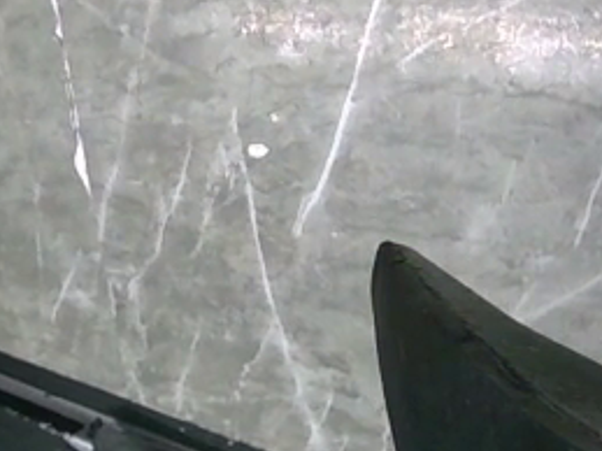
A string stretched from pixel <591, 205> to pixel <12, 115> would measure 23.1 centimeters.
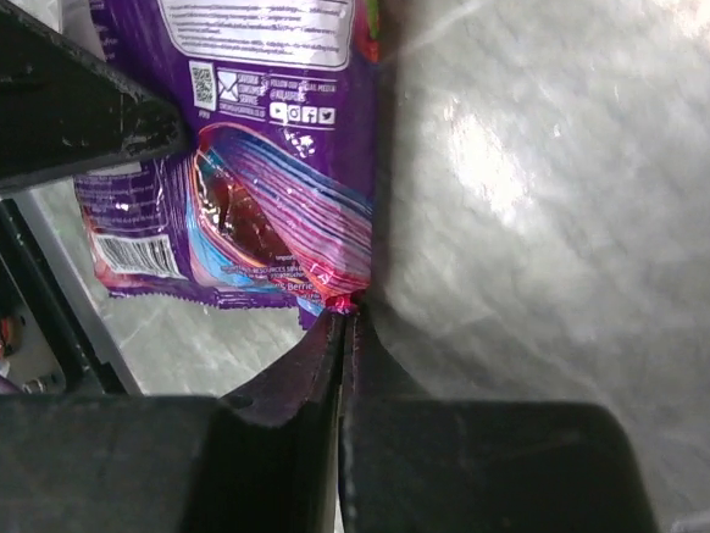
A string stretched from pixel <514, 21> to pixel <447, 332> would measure 8.0 centimeters.
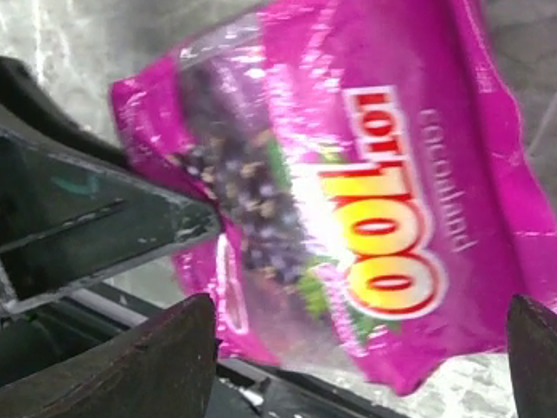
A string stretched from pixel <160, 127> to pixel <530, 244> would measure 13.6 centimeters.
